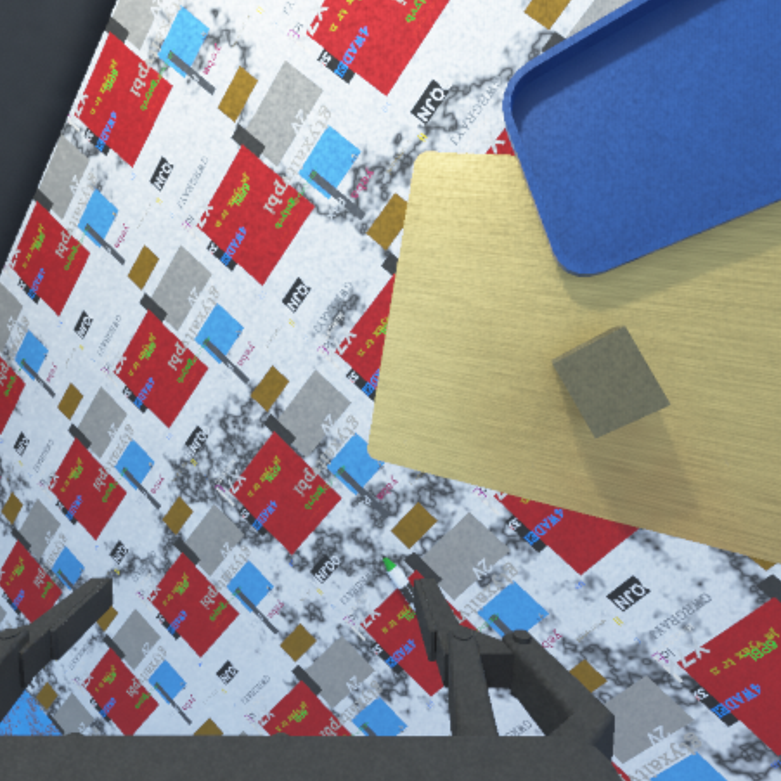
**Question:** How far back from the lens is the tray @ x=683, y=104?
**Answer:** about 29.5 centimeters

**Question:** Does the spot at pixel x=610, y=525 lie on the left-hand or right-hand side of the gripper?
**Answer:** right

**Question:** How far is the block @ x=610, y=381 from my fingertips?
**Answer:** about 23.1 centimeters

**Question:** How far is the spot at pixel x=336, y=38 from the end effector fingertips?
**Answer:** about 38.7 centimeters

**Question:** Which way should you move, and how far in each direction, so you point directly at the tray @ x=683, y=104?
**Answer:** 22.6 centimeters to the right, 22.7 centimeters up

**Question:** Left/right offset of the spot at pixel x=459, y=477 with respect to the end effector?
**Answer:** 11.3 centimeters to the right

